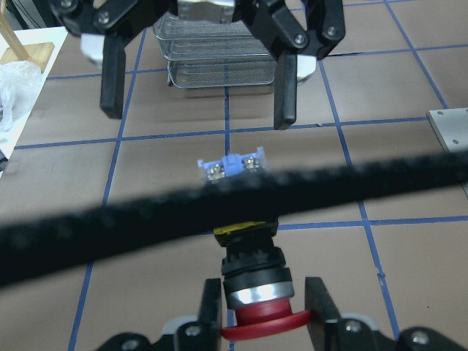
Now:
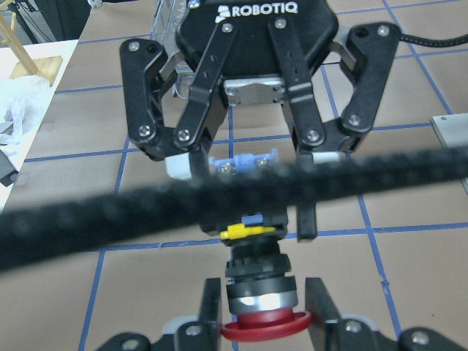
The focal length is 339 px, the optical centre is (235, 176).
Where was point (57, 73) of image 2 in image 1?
[48, 59]
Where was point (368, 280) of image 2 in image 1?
[365, 272]
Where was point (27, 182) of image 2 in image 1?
[17, 170]
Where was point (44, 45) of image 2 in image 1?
[35, 31]
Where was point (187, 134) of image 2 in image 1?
moved
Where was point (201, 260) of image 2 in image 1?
[197, 251]
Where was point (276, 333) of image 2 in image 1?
on the gripper
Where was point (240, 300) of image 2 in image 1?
moved
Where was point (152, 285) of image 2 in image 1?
[146, 275]
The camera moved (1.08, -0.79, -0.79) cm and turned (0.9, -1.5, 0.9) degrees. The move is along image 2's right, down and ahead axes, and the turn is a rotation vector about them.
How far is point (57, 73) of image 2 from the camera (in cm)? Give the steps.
Match in image 1: (48, 59)
Lens distortion: small
With the camera's turn undone = (48, 59) rotated by (-0.9, 1.5, -0.9) degrees = (59, 69)
Shift in y = 69 − 73 = -4 px, too small to triangulate
Depth ≈ 106.6 cm
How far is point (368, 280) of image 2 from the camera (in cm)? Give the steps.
Match in image 1: (365, 272)
Lens distortion: small
With the camera's turn undone = (365, 272) rotated by (-0.9, 1.5, -0.9) degrees = (377, 277)
Shift in x = 377 − 368 = 9 px, too small to triangulate
Depth ≈ 54.1 cm
